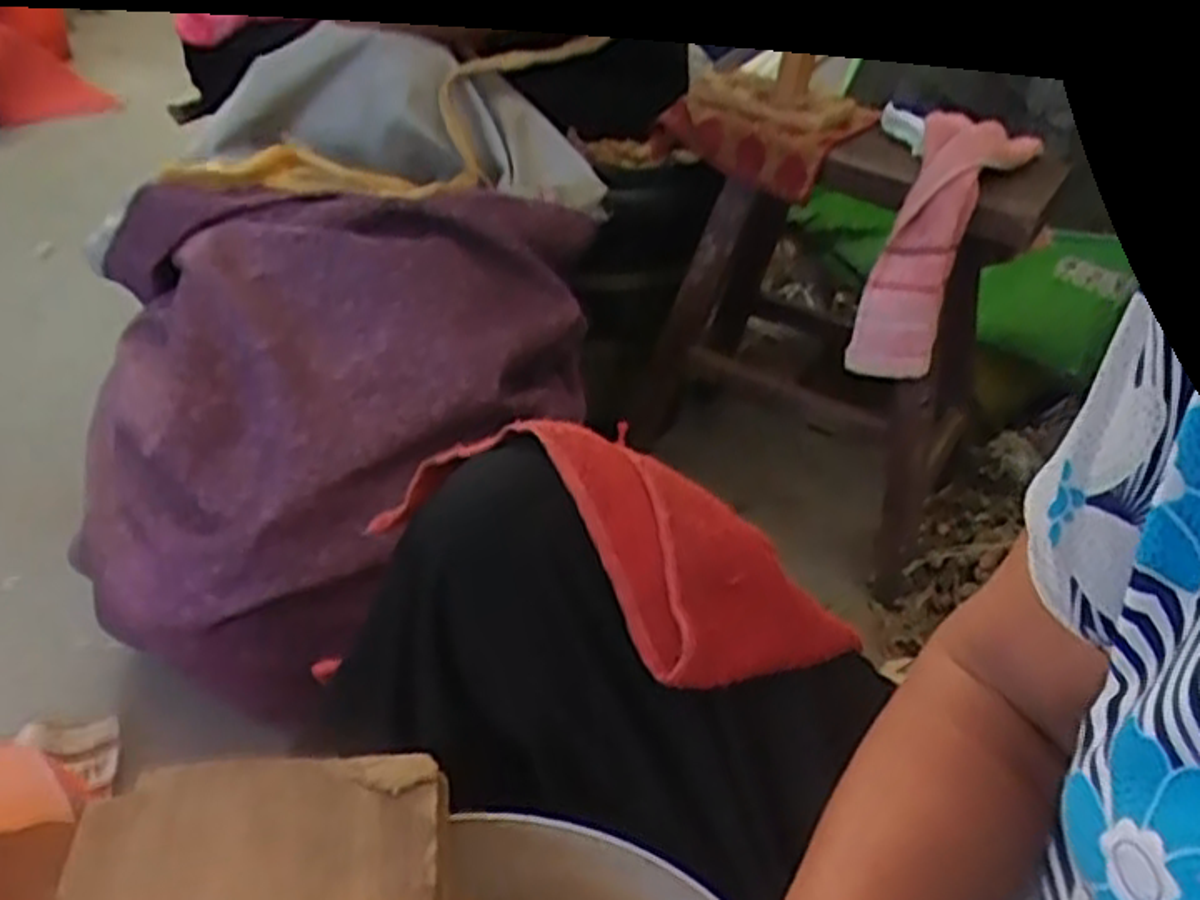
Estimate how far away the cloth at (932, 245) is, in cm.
88.9
